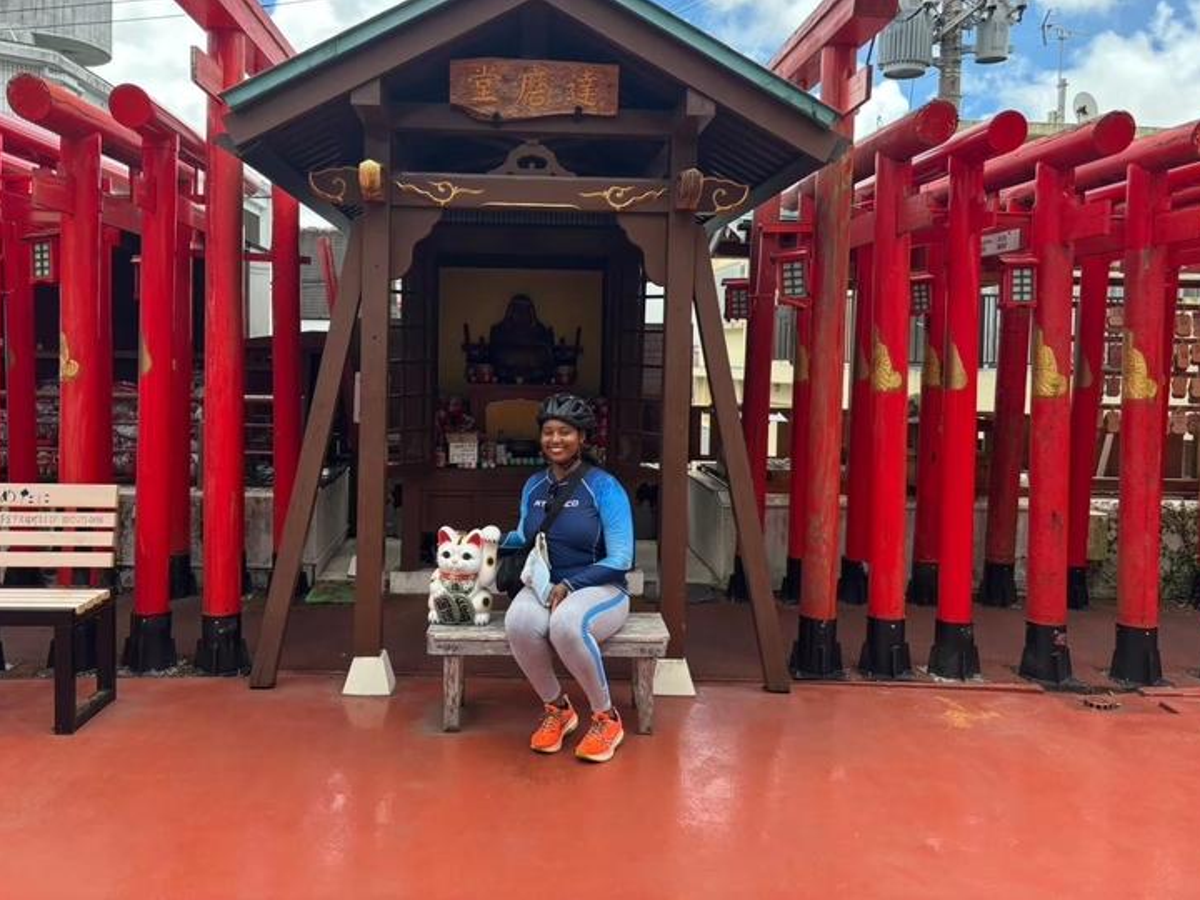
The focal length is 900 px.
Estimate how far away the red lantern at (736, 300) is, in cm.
796.5
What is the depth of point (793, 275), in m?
6.113
